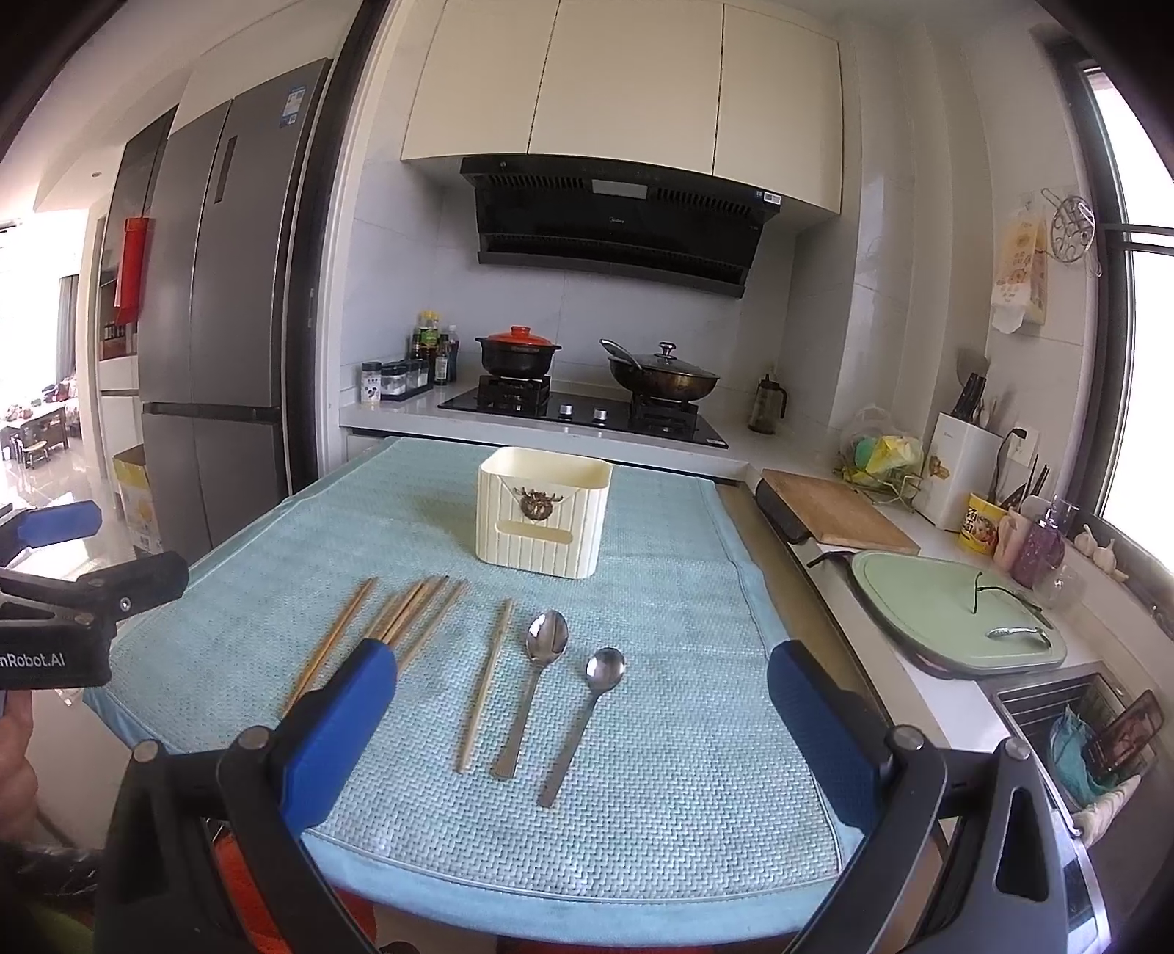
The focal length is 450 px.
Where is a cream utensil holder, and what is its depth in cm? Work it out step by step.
Pixel: (540, 501)
Opposite edges: (477, 501), (603, 521)
Span in pixels = sqrt((603 - 477)**2 + (521 - 501)**2) = 128 px
Actual span ~ 15.9 cm
Distance from the camera = focal length * actual span / span in pixels = 450 * 15.9 / 128 = 55.9 cm
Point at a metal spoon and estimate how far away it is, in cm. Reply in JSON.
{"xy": [605, 667], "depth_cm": 40.8}
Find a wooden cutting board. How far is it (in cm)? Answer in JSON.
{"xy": [837, 514], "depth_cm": 69.6}
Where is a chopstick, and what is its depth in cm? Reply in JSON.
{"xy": [507, 607], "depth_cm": 49.0}
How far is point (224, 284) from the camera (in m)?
0.863
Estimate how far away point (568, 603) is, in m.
0.522
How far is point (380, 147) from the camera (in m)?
0.823
